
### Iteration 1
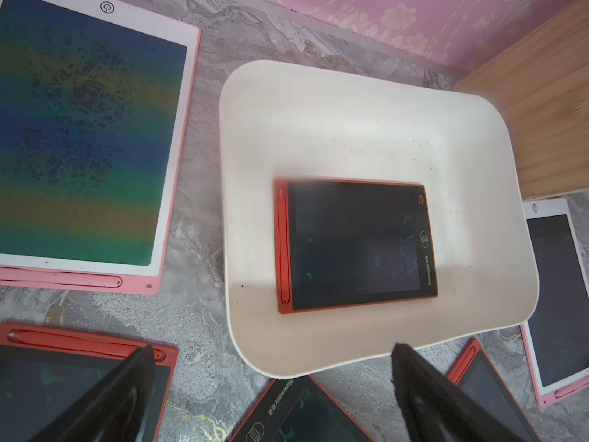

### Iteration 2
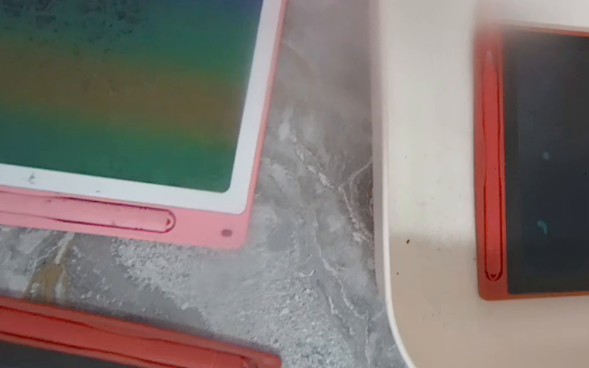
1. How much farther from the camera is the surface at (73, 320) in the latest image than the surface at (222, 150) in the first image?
2.8 in

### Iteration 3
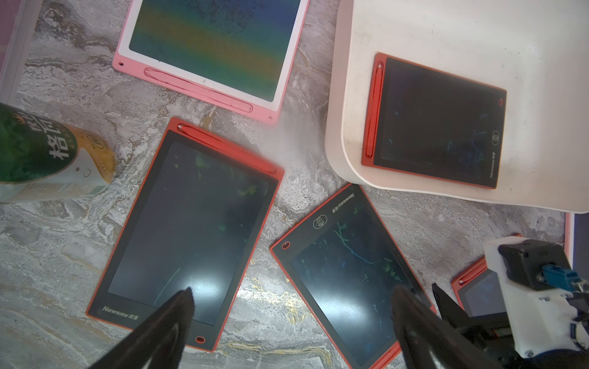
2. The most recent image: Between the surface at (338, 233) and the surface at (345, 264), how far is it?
1.6 in
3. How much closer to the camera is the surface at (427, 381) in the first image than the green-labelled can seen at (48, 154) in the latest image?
2.7 in

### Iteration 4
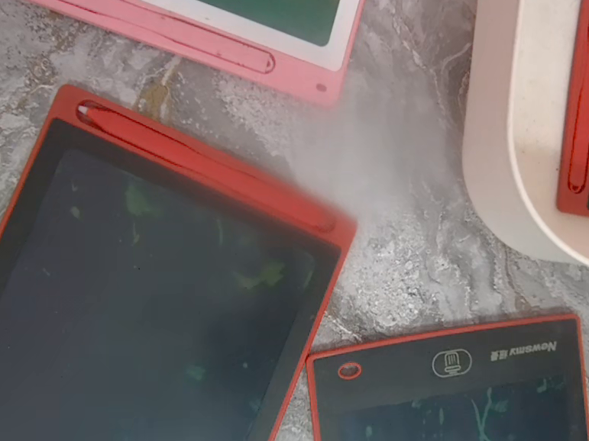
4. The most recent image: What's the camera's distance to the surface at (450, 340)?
9.6 in
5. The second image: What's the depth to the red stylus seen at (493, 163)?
10.3 in
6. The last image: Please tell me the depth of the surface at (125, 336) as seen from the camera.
9.6 in
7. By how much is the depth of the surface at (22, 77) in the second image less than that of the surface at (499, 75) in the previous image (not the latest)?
2.0 in
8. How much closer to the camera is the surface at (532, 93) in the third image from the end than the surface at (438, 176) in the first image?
5.0 in
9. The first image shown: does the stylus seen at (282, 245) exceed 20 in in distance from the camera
no
